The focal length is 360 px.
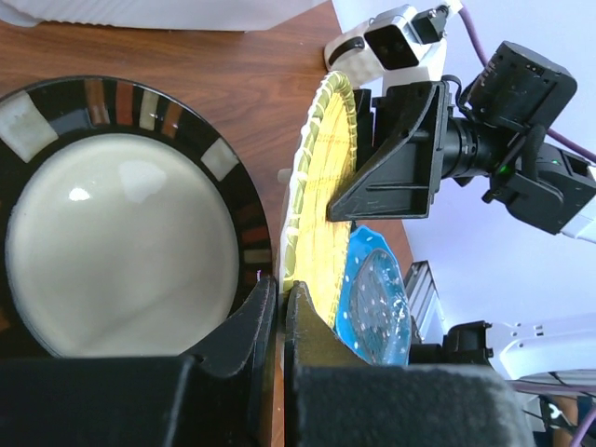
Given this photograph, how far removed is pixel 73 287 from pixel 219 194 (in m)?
0.13

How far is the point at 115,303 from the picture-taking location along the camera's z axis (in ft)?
0.71

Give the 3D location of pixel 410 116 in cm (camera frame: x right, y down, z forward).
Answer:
(7.7, -8.0, 26.3)

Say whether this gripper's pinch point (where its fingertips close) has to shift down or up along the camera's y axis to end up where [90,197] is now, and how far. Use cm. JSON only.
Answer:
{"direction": "up", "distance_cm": 4.2}

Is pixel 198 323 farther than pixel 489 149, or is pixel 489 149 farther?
pixel 489 149

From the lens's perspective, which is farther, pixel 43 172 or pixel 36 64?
pixel 36 64

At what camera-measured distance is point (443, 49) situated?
0.29m

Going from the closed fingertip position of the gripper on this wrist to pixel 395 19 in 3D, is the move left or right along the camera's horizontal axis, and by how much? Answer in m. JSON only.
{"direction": "right", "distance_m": 0.078}

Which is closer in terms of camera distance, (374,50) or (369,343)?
(374,50)

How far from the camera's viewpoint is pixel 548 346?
0.44 meters

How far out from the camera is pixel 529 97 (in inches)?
11.29

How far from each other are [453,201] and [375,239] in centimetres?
37.2

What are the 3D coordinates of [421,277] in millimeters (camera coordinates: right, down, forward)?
(253, 111, 783)

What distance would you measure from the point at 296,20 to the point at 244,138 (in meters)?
0.27

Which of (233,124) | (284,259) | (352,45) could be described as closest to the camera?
(284,259)

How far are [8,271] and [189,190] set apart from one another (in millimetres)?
129

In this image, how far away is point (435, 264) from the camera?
817 millimetres

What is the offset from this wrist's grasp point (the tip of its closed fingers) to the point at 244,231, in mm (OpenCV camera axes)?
(-43, -20, 162)

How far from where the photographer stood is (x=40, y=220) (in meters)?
0.19

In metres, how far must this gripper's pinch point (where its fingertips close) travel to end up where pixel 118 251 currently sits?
0.13

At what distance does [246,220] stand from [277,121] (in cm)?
17.8

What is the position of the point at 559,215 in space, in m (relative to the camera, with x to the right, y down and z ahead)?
(0.233, -0.010, 0.327)

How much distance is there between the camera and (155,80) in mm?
301

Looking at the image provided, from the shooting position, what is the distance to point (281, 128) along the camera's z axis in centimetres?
44.6

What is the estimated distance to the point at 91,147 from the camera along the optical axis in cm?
21.9

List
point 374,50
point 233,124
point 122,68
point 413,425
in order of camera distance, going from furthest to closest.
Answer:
point 233,124, point 374,50, point 122,68, point 413,425

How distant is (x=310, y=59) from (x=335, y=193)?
364mm
